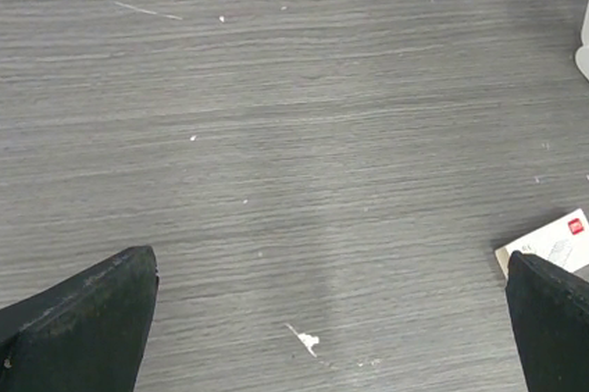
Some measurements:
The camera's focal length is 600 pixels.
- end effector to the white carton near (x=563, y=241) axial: 11.4 centimetres
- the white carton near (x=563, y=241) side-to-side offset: Right: 13.1 centimetres
